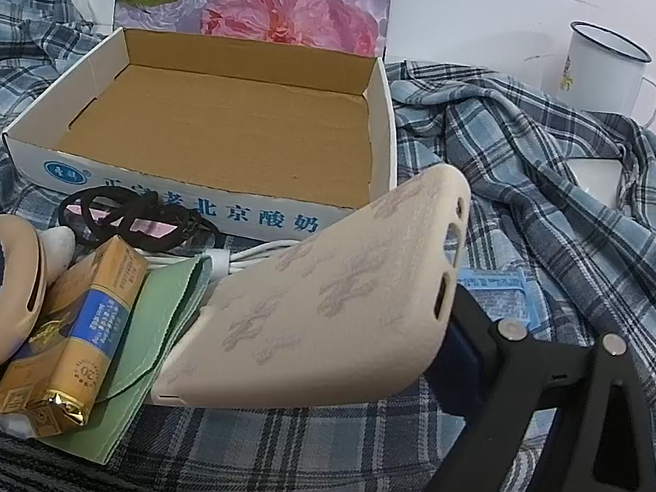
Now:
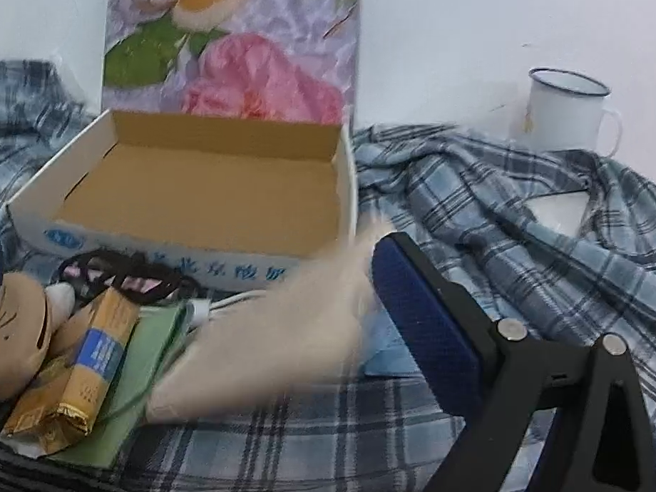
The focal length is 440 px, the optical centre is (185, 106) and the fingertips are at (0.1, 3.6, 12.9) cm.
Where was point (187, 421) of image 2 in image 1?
[196, 407]
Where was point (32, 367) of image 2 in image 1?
[22, 331]
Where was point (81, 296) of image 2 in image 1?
[83, 239]
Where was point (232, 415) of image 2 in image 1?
[245, 403]
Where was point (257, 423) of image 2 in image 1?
[277, 406]
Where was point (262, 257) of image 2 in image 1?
[291, 203]
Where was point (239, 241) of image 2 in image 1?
[264, 183]
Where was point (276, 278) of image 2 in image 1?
[306, 228]
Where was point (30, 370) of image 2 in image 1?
[20, 334]
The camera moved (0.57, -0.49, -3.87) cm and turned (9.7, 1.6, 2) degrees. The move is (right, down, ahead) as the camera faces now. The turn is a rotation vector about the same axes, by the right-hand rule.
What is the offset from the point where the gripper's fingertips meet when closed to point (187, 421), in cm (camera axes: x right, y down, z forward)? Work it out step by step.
In image 1: (196, 407)
Lens distortion: too large to triangulate
Depth ≈ 17.3 cm
Right of the camera ≈ 0.1 cm
Down from the camera ≈ 15.3 cm
Offset = (right, down, depth) − fingertips = (0.1, 15.3, 17.3) − (0.1, 3.6, 12.9) = (0.0, 11.7, 4.4) cm
Between the fingers? no
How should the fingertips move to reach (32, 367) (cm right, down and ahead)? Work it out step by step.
In image 1: (22, 331)
Lens distortion: too large to triangulate
Depth ≈ 16.9 cm
Right of the camera ≈ -7.1 cm
Down from the camera ≈ 12.1 cm
Offset = (right, down, depth) − fingertips = (-7.1, 12.1, 16.9) − (0.1, 3.6, 12.9) = (-7.2, 8.5, 4.0) cm
Between the fingers? no
